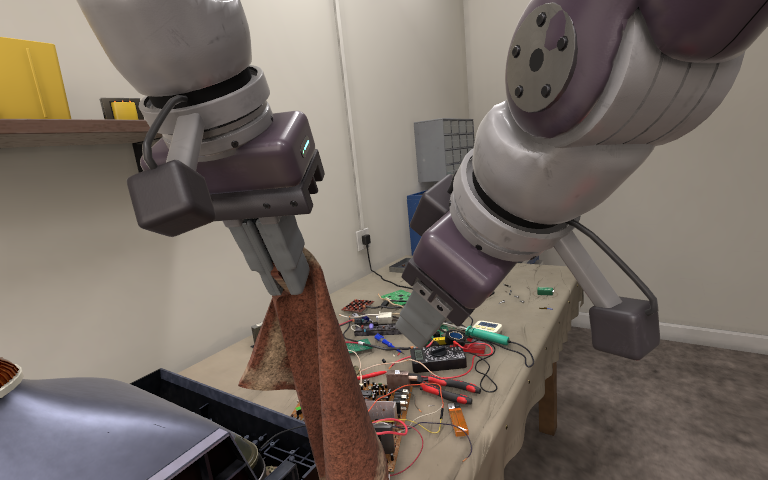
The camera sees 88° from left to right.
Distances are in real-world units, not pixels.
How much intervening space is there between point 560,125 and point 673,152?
2396 mm

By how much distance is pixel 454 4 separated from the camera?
2.330 m

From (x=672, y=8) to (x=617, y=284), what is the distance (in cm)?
257.5

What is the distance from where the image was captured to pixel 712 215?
2.006m

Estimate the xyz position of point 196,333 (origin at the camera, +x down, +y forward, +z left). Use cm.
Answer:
(25.4, 108.0, 51.0)

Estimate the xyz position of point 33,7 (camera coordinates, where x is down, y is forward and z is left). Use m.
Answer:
(-0.454, 0.775, 0.684)

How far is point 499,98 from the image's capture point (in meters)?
2.444

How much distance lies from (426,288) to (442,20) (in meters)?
2.340

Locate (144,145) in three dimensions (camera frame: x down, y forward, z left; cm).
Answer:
(-3.7, 15.7, 9.5)

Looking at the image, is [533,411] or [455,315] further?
[533,411]

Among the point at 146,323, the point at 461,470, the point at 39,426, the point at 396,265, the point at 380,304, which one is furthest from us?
the point at 396,265

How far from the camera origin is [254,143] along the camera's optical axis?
0.730 ft

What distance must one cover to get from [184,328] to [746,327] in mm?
2590

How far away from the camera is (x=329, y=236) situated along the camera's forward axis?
1.508 metres

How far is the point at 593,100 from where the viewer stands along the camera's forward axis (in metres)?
0.133

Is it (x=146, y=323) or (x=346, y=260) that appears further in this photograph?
(x=346, y=260)

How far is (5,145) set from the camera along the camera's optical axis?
711mm

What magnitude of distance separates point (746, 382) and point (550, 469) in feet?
3.684

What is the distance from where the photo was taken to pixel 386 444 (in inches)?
25.48

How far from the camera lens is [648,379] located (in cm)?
190.6

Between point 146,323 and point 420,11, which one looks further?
point 420,11

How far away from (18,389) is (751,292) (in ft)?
8.964

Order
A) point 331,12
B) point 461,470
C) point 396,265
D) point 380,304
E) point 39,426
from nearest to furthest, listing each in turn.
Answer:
point 39,426
point 461,470
point 380,304
point 331,12
point 396,265
